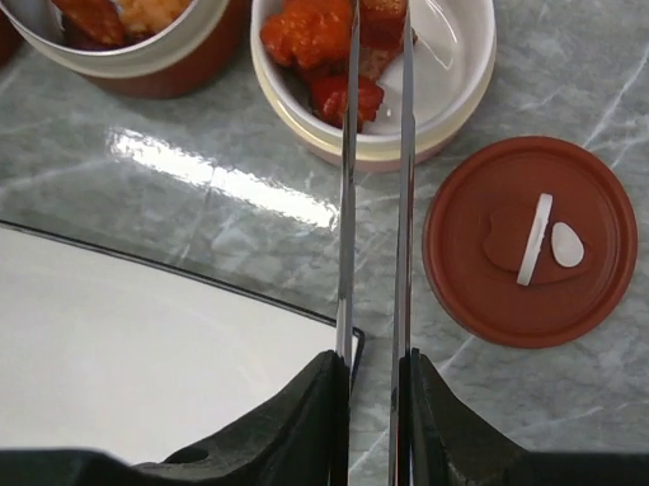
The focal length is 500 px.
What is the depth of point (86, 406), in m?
0.274
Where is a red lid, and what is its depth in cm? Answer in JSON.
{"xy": [583, 241], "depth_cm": 26.6}
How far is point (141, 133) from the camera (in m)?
0.278
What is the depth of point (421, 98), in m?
0.265
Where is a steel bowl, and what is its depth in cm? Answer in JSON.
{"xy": [164, 70], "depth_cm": 24.0}
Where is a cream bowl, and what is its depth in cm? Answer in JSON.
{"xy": [462, 102], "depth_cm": 22.4}
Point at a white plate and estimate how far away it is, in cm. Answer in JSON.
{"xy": [126, 343], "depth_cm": 27.2}
